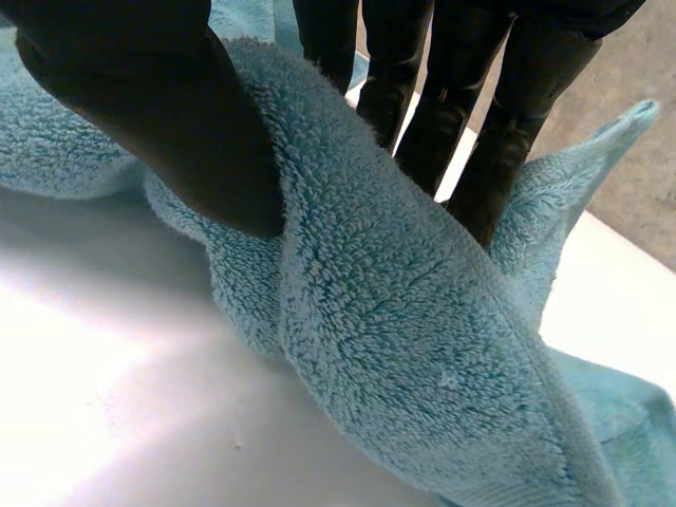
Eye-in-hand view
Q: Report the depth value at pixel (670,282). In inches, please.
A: Estimated at 21 in.
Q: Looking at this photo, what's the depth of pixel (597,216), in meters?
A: Around 0.60 m.
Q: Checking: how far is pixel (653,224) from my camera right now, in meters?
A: It's roughly 0.56 m from the lens.
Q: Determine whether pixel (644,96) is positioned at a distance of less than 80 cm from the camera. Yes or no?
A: Yes
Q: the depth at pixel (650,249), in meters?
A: Roughly 0.56 m from the viewpoint.
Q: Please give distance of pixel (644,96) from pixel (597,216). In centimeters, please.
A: Around 16 cm.
